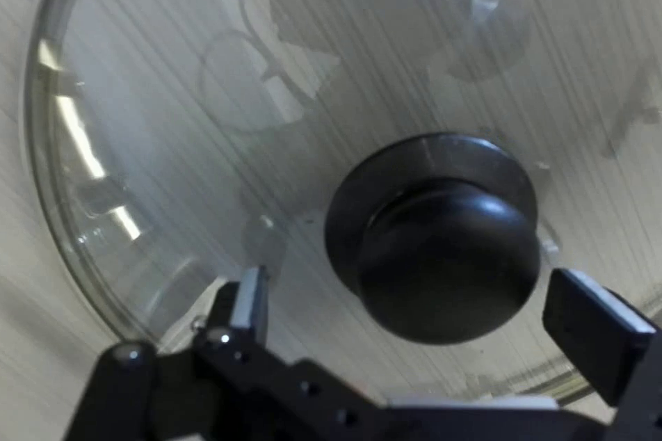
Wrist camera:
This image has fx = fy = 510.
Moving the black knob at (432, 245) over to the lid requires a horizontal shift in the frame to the left.
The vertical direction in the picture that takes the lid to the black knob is down.
